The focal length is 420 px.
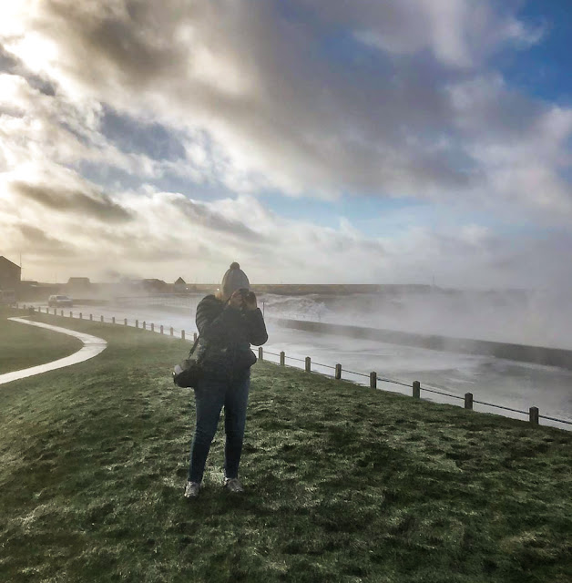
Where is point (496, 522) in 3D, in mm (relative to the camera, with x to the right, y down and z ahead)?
(2158, 2363, 4266)

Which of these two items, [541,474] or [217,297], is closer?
[217,297]

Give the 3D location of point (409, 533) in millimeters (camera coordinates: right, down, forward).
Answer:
(1193, 2337, 4027)

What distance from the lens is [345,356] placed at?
27891 mm

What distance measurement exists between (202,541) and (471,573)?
7.66 feet

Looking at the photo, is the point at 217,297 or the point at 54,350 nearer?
the point at 217,297

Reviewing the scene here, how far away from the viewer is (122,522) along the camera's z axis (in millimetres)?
4340

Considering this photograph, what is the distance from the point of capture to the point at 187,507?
14.7 ft

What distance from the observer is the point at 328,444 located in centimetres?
677

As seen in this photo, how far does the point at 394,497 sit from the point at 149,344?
19843mm

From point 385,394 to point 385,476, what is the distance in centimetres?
649

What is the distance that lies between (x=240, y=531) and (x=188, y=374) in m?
1.59

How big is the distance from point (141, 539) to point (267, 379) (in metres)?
9.41

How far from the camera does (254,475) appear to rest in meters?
5.39

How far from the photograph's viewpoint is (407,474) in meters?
5.54

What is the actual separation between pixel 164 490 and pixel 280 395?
585 centimetres

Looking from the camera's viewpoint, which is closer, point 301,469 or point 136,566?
point 136,566

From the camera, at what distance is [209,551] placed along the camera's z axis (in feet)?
12.2

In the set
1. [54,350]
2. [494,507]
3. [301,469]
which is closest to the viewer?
[494,507]

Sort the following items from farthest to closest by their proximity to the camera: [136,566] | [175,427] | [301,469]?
1. [175,427]
2. [301,469]
3. [136,566]

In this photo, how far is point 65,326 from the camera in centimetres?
3425

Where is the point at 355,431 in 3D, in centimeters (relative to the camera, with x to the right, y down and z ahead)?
(126, 253, 755)

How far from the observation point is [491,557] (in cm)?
365
